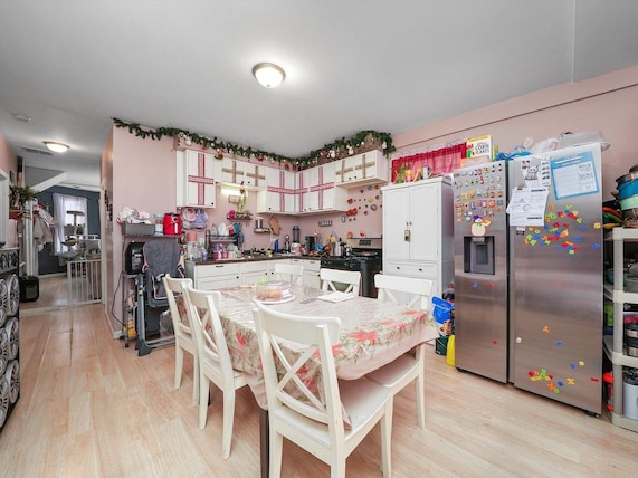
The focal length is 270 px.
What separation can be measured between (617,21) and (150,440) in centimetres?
411

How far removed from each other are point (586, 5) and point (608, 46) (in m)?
0.65

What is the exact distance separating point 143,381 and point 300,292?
1574 millimetres

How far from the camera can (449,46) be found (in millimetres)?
2035

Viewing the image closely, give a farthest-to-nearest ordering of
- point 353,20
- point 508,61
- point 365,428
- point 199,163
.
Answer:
1. point 199,163
2. point 508,61
3. point 353,20
4. point 365,428

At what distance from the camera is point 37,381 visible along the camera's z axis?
238 centimetres

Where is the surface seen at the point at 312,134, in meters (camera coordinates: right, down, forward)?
(-0.08, -1.52, 3.86)

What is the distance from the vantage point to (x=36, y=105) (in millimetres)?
3122

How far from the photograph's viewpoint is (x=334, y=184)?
425 cm

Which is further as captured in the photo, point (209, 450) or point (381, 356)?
point (209, 450)

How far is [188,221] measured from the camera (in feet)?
12.8

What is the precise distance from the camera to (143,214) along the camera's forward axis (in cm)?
334

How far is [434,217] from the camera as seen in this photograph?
2935mm

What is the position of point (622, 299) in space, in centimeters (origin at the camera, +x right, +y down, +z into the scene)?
(194, 39, 161)

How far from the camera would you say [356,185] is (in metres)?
4.23

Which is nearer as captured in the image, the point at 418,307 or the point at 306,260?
the point at 418,307

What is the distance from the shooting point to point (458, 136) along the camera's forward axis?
127 inches

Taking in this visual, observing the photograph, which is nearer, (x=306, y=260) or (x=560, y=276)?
(x=560, y=276)

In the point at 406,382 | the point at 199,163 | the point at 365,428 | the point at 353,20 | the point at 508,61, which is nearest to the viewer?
the point at 365,428

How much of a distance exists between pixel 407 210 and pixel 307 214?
7.78ft

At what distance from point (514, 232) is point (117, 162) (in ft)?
14.3

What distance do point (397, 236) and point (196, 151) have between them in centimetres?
300

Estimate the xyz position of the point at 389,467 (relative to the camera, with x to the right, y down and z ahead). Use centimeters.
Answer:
(35, 112, 128)
